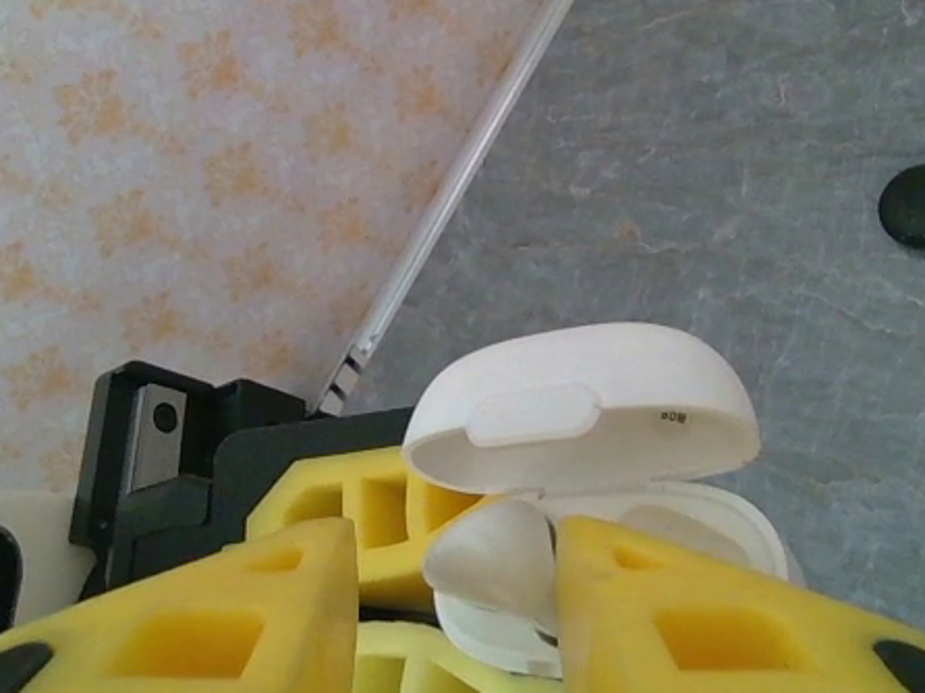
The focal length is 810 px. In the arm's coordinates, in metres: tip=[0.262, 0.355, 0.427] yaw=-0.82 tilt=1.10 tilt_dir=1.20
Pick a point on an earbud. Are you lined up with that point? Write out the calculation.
Earbud: pixel (500, 559)
Going straight down, the gripper lands at: (520, 562)
Gap right in the image ≈ -0.004 m
Gap up in the image ≈ 0.001 m
Image right, in the arm's axes = (cos(yaw), sin(yaw)) = (cos(-0.82), sin(-0.82)) = (0.682, -0.731)
Image up, in the arm's axes = (-sin(yaw), cos(yaw)) = (0.731, 0.682)
Move = gap right × image right + gap up × image up = -0.004 × (0.682, -0.731) + 0.001 × (0.731, 0.682) = (-0.002, 0.004) m
Goal = tip + move = (0.262, 0.355) + (-0.002, 0.004) = (0.260, 0.359) m
Distance to move = √((-0.002)² + 0.004²) = 0.004 m
Lined up (within 0.02 m)? 0.004 < 0.02, so yes
